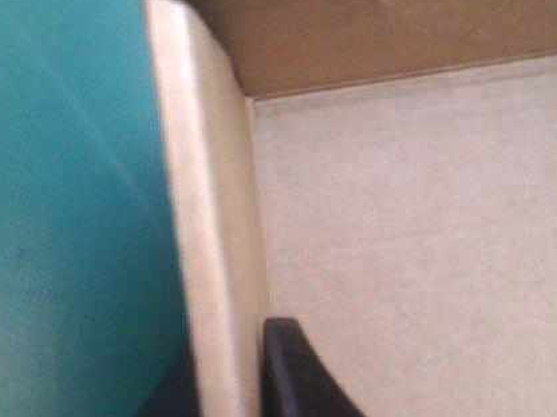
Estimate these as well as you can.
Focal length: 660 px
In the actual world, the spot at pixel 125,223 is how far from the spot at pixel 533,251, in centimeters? 10.5
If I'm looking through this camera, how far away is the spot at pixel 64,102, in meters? 0.171
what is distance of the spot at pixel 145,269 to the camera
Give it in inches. 6.8
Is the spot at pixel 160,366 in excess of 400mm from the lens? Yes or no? no
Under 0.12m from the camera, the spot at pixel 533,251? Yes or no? no
